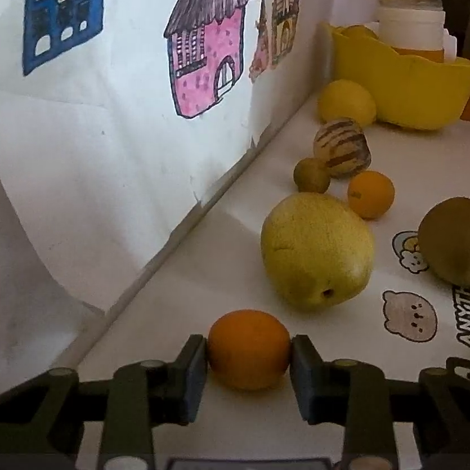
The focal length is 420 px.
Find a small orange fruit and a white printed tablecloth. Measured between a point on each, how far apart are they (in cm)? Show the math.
Small orange fruit: at (249, 353), depth: about 14.5 cm
White printed tablecloth: at (188, 282), depth: about 21.1 cm
Gap in the image plane: about 3.6 cm
Depth gap = 21.1 - 14.5 = 6.6 cm
Total distance = sqrt(gap in the image plane^2 + depth gap^2) = sqrt(3.6^2 + 6.6^2) = 7.5 cm
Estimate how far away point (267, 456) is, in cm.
14.0
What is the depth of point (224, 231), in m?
0.25
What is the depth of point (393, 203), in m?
0.31
